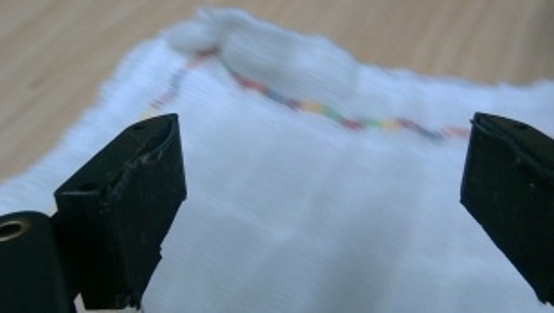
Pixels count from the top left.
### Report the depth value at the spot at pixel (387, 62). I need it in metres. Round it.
0.20 metres.

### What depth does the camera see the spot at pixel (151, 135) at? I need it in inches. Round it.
3 inches.

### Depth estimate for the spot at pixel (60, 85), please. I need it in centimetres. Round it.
21 centimetres.

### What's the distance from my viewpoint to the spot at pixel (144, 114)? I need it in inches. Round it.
8 inches.

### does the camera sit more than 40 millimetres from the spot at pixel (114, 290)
Yes.

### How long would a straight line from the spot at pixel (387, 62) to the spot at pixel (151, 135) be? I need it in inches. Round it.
6 inches.

